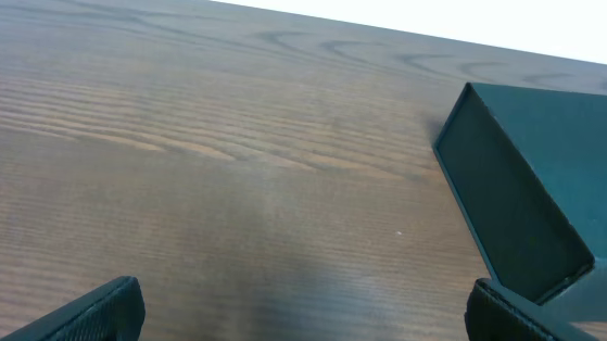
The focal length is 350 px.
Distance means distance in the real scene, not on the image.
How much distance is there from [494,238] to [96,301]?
0.900 feet

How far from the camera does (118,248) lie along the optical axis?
0.794ft

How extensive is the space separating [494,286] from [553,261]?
170 millimetres

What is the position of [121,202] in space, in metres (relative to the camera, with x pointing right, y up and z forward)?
(-0.139, -0.024, 0.267)

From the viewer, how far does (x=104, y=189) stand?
0.27 m

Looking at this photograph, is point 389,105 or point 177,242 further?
point 389,105

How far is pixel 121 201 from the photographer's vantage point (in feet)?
0.88

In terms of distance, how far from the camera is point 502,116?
0.915 ft

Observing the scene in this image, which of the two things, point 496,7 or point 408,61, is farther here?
point 496,7

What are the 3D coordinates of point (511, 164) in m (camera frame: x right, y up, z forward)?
(0.152, 0.004, 0.255)

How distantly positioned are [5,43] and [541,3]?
74.1 centimetres

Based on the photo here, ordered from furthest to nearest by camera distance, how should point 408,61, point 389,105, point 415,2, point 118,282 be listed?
point 415,2 > point 408,61 > point 389,105 > point 118,282

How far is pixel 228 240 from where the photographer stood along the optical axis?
259 mm

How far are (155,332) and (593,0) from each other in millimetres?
740

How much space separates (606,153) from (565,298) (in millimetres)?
119

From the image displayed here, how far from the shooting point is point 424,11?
1.869 ft

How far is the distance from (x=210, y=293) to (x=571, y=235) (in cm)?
22.3

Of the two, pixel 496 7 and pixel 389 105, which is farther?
pixel 496 7

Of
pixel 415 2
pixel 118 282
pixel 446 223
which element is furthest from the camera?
pixel 415 2

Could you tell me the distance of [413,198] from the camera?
0.32 metres

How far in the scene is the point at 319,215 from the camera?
0.944 ft

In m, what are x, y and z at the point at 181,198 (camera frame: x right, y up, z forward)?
(-0.096, -0.022, 0.279)

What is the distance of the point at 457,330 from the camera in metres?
0.24
